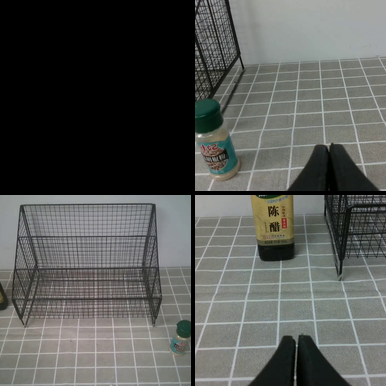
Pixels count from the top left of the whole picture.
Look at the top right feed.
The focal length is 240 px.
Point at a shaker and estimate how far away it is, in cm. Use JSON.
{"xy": [212, 139], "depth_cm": 26.6}
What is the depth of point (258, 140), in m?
0.358
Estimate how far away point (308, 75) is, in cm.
51.6
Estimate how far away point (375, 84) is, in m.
0.470
